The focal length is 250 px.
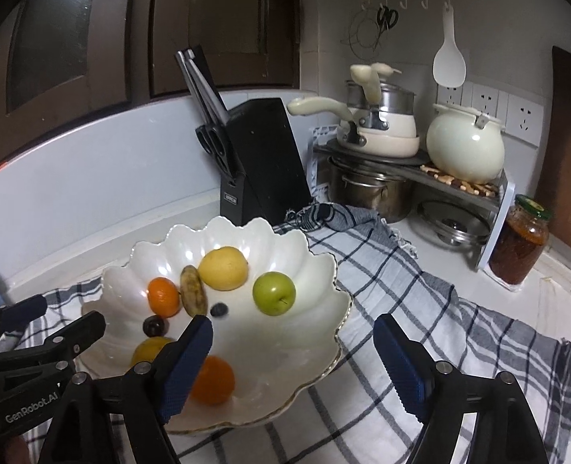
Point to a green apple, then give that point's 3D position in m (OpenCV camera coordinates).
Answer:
(274, 293), at (-0.012, 0.064, 0.255)

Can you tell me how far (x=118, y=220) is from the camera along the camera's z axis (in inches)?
14.73

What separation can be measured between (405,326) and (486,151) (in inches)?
12.32

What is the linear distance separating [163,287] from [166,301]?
0.016m

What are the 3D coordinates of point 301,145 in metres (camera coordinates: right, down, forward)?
(0.031, -0.179, 0.488)

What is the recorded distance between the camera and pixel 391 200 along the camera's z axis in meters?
0.441

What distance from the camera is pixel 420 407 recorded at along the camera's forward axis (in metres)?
0.056

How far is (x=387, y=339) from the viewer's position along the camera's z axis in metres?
0.091

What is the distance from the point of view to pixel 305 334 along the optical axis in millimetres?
236

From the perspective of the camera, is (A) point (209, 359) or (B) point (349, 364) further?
(B) point (349, 364)

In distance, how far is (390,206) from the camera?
1.467 feet

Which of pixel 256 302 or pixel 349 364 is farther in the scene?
pixel 256 302

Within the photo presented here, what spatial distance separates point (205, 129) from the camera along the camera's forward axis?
1.079ft

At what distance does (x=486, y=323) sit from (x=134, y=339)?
0.440m

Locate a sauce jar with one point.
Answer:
[520, 241]

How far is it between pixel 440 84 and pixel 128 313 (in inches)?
24.20

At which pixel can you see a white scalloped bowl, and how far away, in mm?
[313, 335], 229 mm

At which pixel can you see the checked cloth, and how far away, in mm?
[429,307], 269 mm

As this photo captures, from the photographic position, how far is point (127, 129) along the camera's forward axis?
321 mm

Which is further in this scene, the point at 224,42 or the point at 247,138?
the point at 224,42

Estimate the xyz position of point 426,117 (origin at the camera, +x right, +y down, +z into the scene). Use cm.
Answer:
(32.6, -27.6, 46.8)
